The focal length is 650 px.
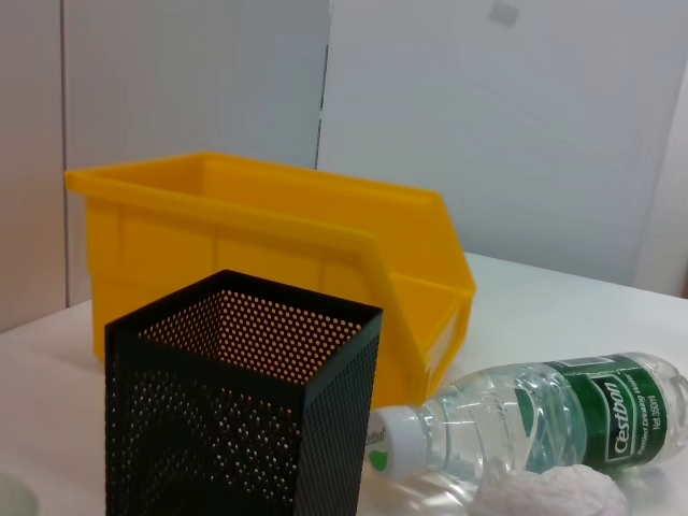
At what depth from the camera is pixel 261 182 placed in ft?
1.626

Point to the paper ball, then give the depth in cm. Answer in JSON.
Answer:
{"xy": [554, 500], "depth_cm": 27.9}

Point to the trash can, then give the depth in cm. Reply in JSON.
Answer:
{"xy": [270, 259], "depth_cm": 36.0}

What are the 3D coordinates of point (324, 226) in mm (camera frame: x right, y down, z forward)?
(-7, -18, 332)

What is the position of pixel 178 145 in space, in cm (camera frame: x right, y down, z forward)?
(-13.7, -10.0, 56.8)

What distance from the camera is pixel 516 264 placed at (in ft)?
2.403

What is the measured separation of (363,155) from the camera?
2.682 feet

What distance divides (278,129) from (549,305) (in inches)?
13.46

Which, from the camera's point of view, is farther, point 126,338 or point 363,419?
point 363,419

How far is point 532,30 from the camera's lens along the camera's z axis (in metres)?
0.736

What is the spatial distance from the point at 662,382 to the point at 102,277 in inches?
12.76

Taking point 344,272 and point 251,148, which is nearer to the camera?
point 344,272

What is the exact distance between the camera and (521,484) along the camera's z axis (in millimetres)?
300

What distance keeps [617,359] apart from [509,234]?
1.511 ft

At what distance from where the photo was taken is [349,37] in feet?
2.574

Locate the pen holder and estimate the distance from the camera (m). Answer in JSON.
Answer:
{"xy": [238, 409], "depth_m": 0.200}

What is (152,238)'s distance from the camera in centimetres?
38.7

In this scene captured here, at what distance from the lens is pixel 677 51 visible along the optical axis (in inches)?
27.72

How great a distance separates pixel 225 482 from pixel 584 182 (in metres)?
0.657

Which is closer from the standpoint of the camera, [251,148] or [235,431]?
[235,431]
